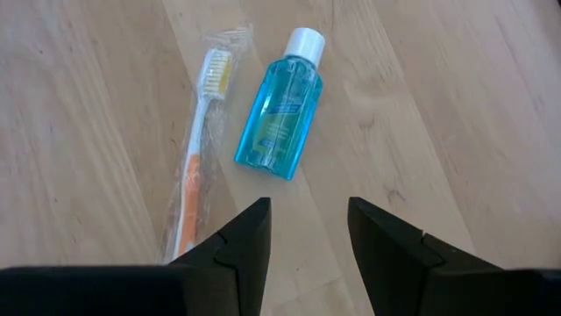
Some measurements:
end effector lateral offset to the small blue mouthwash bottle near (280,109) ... left by 1 cm
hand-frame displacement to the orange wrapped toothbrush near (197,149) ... left by 6 cm / up by 0 cm / forward by 6 cm
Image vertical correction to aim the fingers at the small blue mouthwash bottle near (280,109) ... up
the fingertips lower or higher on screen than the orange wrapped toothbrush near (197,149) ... lower
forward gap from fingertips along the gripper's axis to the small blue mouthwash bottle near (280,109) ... 6 cm
